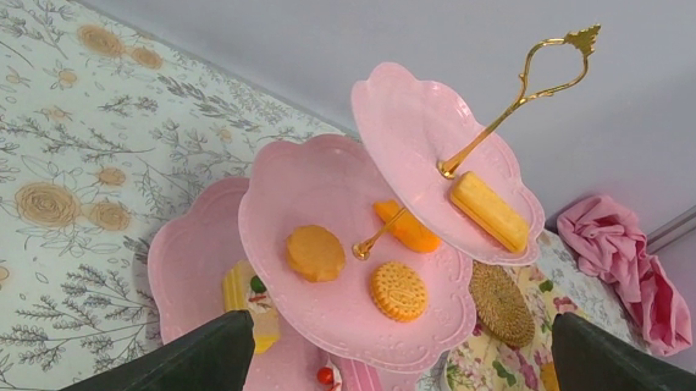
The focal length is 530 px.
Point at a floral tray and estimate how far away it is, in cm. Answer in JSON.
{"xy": [500, 384], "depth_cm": 57.9}
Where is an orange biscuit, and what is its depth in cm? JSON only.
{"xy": [398, 295], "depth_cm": 38.2}
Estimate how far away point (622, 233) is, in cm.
86.5
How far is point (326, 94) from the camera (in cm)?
64.7
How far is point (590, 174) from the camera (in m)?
0.825
